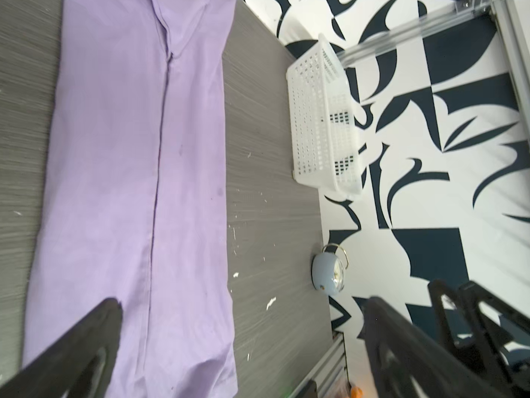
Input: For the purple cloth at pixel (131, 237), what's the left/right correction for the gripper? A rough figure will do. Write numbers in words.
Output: One hundred ten millimetres left
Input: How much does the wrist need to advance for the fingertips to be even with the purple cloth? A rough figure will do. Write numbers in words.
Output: One hundred forty-five millimetres
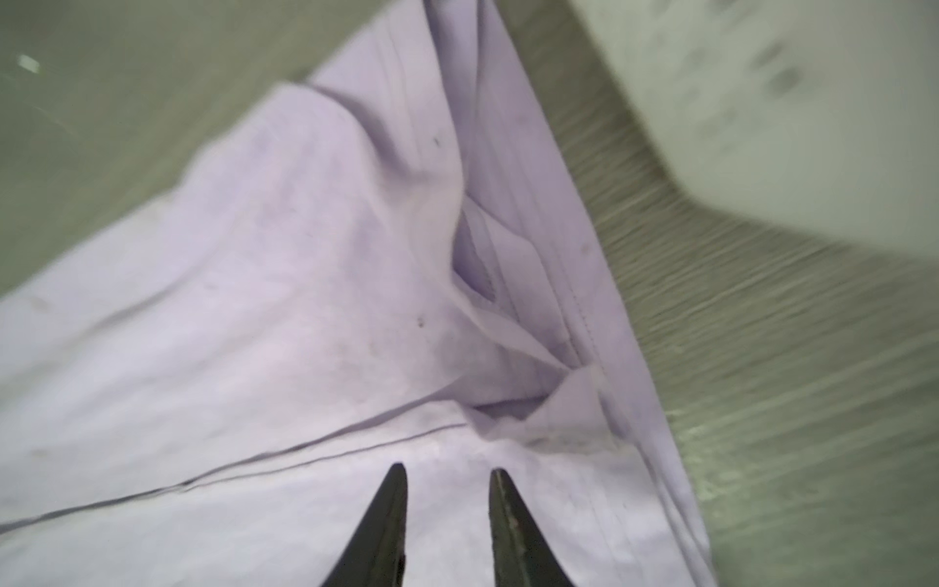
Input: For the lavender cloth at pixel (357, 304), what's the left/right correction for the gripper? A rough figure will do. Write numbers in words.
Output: Thirty-six millimetres left
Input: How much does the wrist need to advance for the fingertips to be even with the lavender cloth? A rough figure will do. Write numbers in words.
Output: Fifty-five millimetres
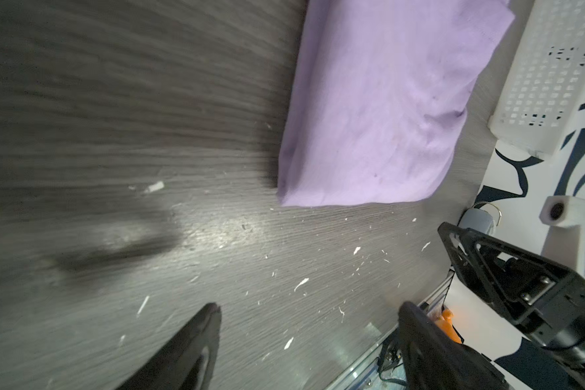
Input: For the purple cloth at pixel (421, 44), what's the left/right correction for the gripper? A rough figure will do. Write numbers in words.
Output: Ninety-two millimetres right
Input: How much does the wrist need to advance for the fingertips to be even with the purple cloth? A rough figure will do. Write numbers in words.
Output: One hundred forty millimetres
